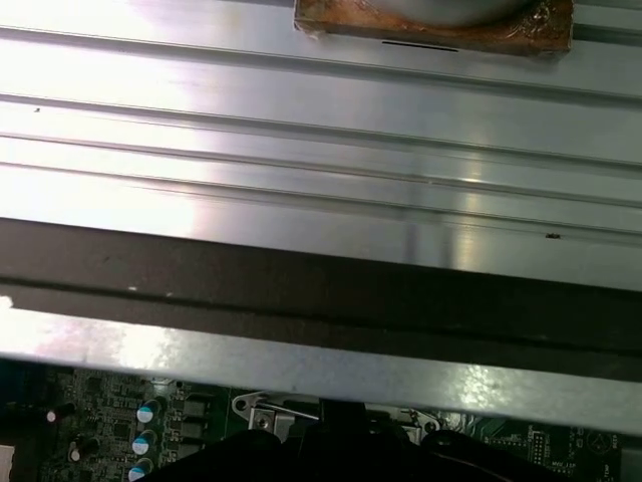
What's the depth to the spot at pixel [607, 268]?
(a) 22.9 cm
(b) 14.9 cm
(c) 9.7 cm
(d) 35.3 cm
(a)
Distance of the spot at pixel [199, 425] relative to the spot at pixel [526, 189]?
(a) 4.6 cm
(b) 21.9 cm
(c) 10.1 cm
(b)
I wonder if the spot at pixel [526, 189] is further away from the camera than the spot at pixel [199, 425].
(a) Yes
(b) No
(a)
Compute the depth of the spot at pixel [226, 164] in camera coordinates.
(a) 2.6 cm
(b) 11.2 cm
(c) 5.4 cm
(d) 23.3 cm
(d)
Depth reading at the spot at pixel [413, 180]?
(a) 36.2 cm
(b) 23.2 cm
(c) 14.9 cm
(b)
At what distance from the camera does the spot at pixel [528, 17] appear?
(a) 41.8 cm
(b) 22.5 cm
(b)
